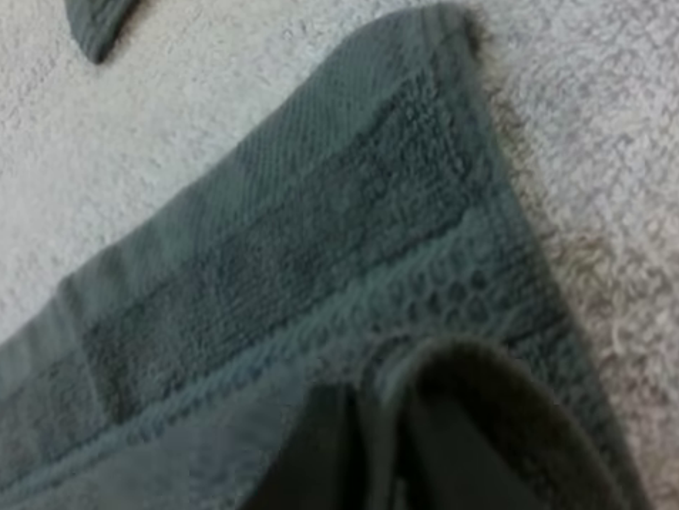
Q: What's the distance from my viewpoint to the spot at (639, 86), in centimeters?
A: Approx. 15.2 centimeters
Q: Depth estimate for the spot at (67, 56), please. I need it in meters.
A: Approx. 0.283 meters
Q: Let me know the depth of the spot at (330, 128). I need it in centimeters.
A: Approx. 14.8 centimeters
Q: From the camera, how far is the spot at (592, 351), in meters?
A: Approx. 0.139 meters
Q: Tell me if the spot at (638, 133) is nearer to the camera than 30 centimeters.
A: Yes
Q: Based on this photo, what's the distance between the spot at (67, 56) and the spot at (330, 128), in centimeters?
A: Approx. 16.7 centimeters
